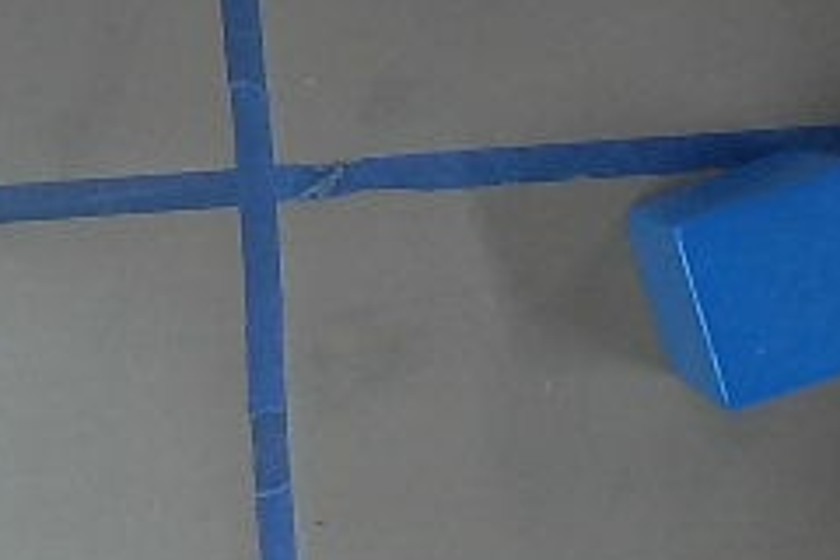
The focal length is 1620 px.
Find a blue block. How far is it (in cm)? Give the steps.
Position in the image: (771, 271)
Edge pixels: (739, 168), (806, 381)
Apparent size = sqrt((806 - 739)^2 + (381 - 168)^2) = 223 px
Physical size: about 5.8 cm
Distance = focal length * physical size / apparent size = 1620 * 5.8 / 223 = 42.1 cm
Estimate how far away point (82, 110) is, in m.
0.42
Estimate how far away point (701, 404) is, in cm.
44.7
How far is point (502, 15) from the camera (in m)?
0.42
